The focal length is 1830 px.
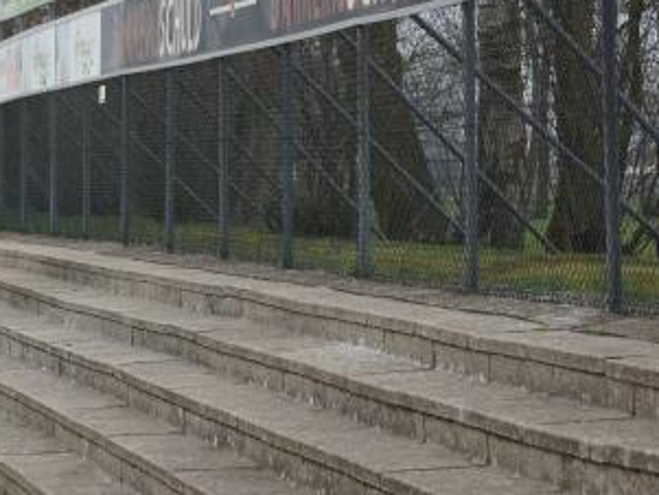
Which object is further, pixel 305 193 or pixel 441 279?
pixel 305 193

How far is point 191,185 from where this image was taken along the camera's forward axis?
1556cm

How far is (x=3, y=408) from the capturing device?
1131 cm

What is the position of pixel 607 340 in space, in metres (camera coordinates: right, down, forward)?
(1.16, 0.39, 7.75)

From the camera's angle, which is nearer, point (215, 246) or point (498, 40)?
point (498, 40)

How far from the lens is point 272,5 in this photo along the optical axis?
12892 millimetres

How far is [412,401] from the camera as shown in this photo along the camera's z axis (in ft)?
24.2

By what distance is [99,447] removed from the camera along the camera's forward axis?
905 cm

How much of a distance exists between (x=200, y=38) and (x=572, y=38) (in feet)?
17.9

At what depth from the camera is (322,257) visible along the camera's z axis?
504 inches

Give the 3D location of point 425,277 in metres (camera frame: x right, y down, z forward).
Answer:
(0.59, 0.18, 11.23)

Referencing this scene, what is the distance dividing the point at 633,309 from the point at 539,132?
128cm

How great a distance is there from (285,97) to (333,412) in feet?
17.0

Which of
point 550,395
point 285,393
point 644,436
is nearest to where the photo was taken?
point 644,436

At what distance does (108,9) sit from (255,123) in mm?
3766

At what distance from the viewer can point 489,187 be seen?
10.5 meters

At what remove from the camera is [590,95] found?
941 centimetres

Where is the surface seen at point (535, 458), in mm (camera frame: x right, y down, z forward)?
(714, 735, 6425)

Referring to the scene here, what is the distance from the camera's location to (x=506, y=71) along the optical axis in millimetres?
10206

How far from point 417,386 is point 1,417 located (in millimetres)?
4247

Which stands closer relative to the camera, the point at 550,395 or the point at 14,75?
the point at 550,395

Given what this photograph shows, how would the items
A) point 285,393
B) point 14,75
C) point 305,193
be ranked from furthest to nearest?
point 14,75
point 305,193
point 285,393

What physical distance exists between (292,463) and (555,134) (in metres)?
2.95
